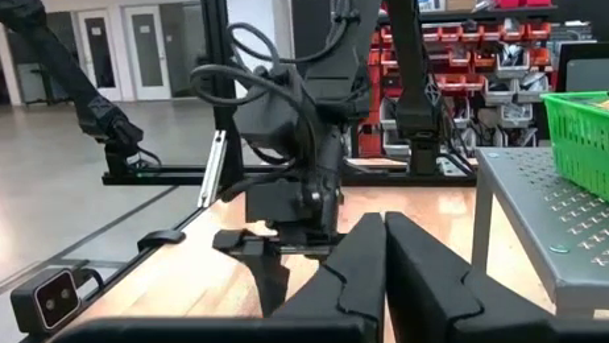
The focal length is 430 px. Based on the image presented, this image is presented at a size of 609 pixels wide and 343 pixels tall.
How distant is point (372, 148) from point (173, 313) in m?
2.370

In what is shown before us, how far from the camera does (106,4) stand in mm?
4802

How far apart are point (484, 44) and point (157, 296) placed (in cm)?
204.5

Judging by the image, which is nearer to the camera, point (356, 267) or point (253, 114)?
point (356, 267)

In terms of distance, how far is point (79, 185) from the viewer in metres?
3.736

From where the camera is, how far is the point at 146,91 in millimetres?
4988

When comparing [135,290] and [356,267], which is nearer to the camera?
[356,267]

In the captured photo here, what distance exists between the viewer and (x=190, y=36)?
474.8 cm

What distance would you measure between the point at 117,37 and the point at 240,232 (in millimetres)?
5127

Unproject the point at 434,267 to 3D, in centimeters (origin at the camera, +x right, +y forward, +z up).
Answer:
(2.2, 7.1, -1.6)

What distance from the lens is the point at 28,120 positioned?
16.920 ft

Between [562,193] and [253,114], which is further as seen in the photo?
[253,114]

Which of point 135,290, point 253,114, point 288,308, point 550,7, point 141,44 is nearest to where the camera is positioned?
point 288,308

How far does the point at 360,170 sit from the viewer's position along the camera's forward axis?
2.519ft

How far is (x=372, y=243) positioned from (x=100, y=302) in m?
0.474

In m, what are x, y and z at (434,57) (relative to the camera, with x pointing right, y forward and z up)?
(0.684, 2.173, 0.599)

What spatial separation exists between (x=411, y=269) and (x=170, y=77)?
5157 millimetres

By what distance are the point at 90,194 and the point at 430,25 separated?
2.864m

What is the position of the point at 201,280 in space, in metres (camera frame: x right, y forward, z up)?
(-0.117, 0.503, -0.124)

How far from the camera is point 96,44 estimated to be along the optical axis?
4.920 m

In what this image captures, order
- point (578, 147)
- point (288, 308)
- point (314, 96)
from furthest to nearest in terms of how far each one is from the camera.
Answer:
point (314, 96)
point (578, 147)
point (288, 308)

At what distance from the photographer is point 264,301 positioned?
1.329 feet

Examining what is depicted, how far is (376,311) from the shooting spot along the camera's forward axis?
0.198 ft
